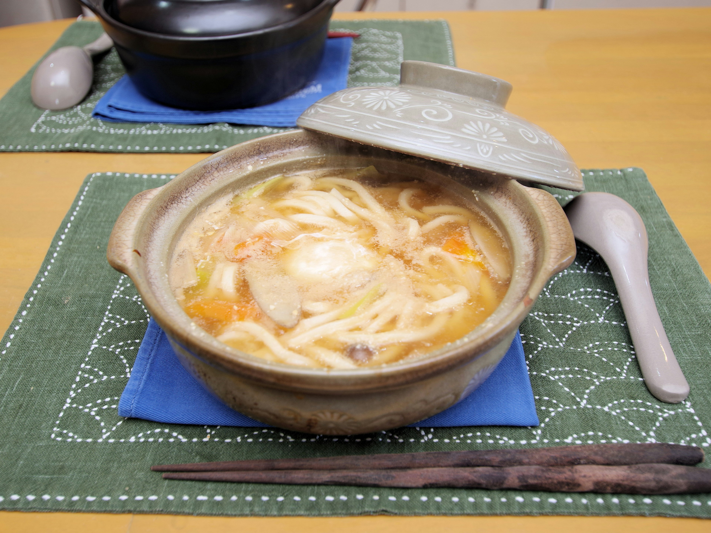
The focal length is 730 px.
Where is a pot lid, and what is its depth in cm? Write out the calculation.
Location: (446, 123)
Edge pixels: (320, 99), (576, 165)
Size in the image = √((576 - 320)² + (165 - 99)²) = 264 px
Real size ≈ 13.6 cm
Distance = focal length × real size / size in the image = 730 × 13.6 / 264 = 37.6 cm
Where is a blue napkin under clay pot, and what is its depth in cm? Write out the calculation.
Location: (201, 408)
Edge pixels: (127, 388), (531, 399)
Size in the image = √((531 - 127)² + (399 - 388)²) = 404 px
Real size ≈ 19.5 cm
Distance = focal length × real size / size in the image = 730 × 19.5 / 404 = 35.2 cm
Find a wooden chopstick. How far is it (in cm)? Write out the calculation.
Location: (471, 460)
Edge pixels: (151, 468), (701, 451)
Size in the image = √((701 - 151)² + (468 - 451)²) = 550 px
Real size ≈ 24.6 cm
Distance = focal length × real size / size in the image = 730 × 24.6 / 550 = 32.7 cm
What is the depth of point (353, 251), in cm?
37.9
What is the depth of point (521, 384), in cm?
35.8
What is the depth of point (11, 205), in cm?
49.7
